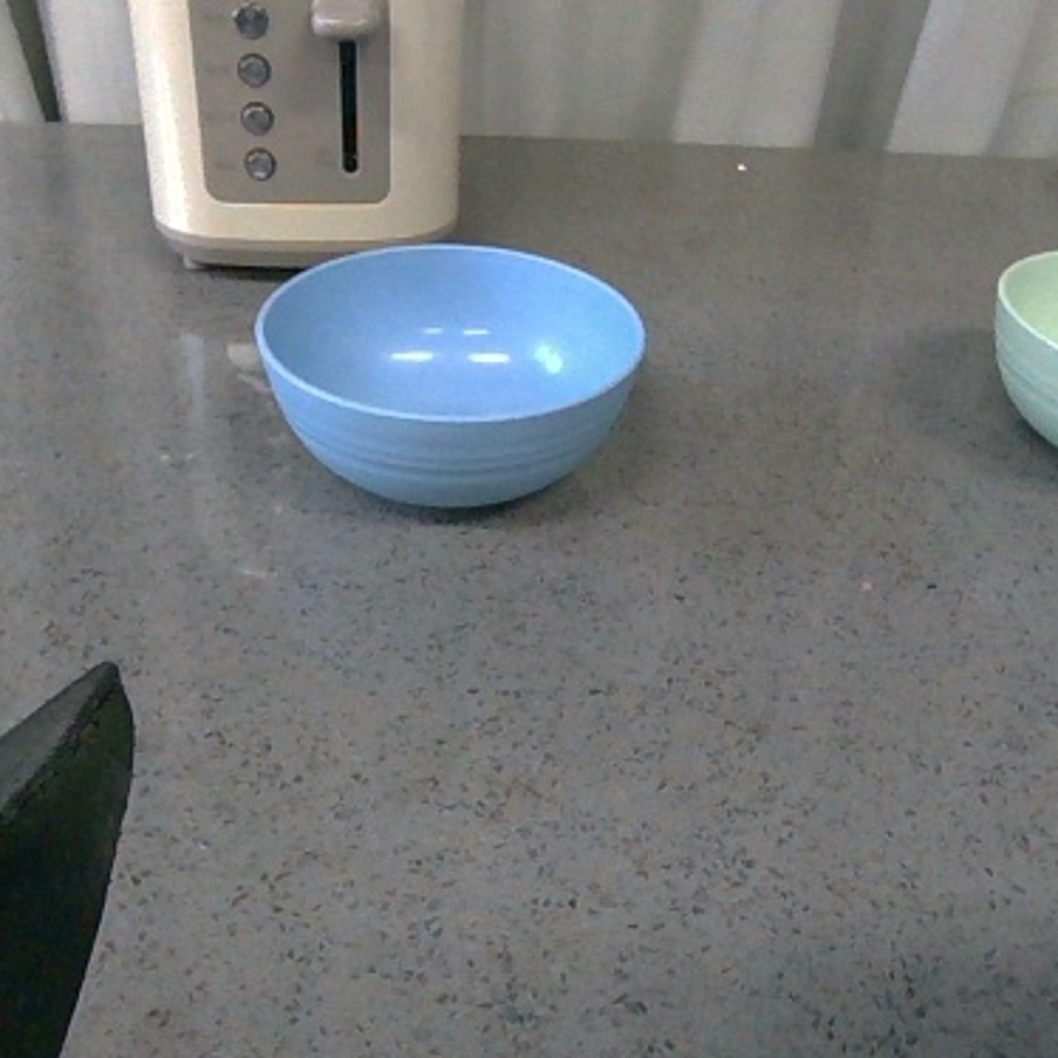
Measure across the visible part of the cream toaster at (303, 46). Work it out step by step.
Physical size ≈ 14.3 cm
Edges: (137, 46), (459, 46)
Size in the image = 459 - 137 = 322 px
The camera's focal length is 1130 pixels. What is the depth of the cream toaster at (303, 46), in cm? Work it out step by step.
Distance from the camera = focal length × physical size / size in the image = 1130 × 14.3 / 322 = 50.2 cm
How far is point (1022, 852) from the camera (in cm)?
28.4
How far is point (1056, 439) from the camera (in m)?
0.432
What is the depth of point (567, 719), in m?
0.317
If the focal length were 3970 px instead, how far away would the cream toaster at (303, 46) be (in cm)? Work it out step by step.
Distance from the camera = focal length × physical size / size in the image = 3970 × 14.3 / 322 = 176.3 cm
